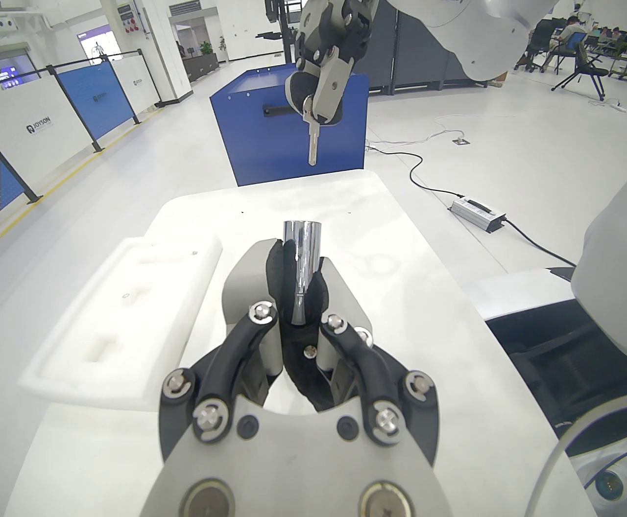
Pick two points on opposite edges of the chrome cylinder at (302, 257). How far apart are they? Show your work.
True size ≈ 5.0 cm
Endpoints: (302, 221), (302, 324)
Size in pixels = 324 − 221 = 103 px
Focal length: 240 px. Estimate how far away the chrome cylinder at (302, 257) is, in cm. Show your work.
Depth = focal length × true size / size in pixels = 240 × 5.0 / 103 = 11.7 cm
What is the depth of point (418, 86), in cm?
379.7
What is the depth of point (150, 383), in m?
0.258
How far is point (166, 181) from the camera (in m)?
2.246
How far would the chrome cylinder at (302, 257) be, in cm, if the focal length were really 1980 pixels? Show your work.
Depth = focal length × true size / size in pixels = 1980 × 5.0 / 103 = 96.1 cm
